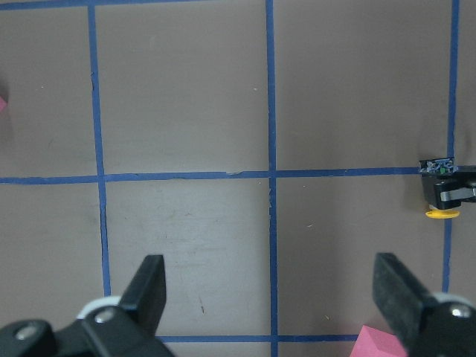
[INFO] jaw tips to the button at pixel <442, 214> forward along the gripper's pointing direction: 29.1 centimetres.
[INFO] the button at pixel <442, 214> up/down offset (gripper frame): Down by 7.0 centimetres.
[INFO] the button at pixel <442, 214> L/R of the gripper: Right.
